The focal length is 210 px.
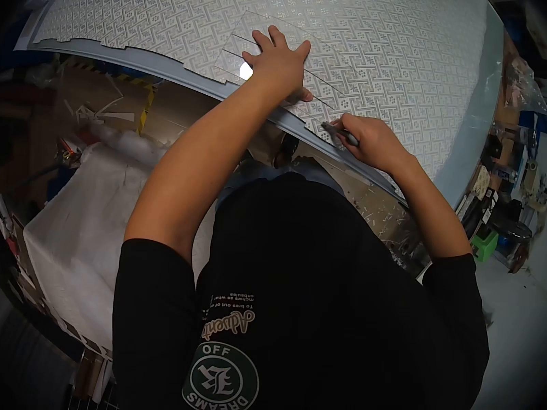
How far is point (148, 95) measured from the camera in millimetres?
1124

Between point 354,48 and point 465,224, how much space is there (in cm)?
74.1

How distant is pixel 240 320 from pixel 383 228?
175.5 centimetres

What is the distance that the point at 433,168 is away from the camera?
45.0cm

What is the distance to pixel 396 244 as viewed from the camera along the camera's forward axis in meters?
1.70

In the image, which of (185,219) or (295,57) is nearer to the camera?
(185,219)

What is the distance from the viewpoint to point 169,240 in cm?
19.2

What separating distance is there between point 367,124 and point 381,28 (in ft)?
0.98

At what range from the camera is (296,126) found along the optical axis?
1.333 ft

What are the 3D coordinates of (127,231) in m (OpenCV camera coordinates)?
(-0.154, 0.029, 0.182)

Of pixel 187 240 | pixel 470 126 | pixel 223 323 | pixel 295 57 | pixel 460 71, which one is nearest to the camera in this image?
pixel 223 323

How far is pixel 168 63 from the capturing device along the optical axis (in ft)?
1.05

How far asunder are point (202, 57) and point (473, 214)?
0.98 m

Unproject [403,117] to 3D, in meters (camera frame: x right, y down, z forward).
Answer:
(0.308, -0.208, 0.397)

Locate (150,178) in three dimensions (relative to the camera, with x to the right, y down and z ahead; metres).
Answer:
(-0.132, -0.027, 0.195)

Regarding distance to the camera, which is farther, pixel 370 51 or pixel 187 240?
pixel 370 51

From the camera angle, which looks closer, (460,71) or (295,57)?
(295,57)

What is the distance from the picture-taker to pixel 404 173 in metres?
0.30

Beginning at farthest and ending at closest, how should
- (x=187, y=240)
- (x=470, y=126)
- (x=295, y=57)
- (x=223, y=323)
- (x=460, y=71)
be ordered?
(x=470, y=126) > (x=460, y=71) > (x=295, y=57) > (x=187, y=240) > (x=223, y=323)

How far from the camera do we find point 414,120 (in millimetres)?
399

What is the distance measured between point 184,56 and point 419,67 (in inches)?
21.49

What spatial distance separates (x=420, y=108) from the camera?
0.39 metres

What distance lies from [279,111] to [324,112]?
9.2 centimetres
